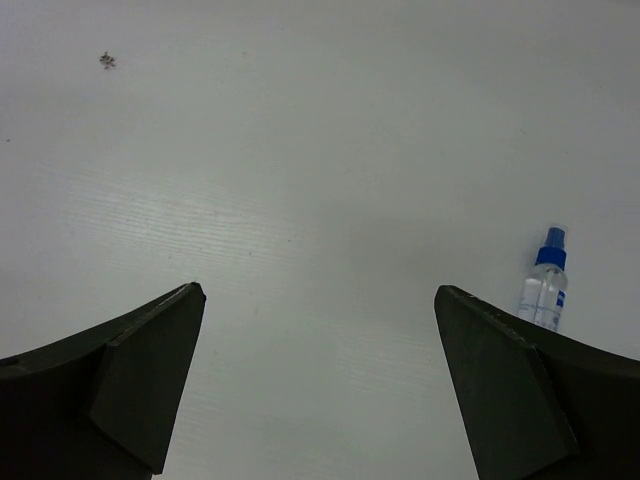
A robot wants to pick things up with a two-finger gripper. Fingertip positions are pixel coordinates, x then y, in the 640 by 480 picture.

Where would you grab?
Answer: [[516, 247], [569, 309]]

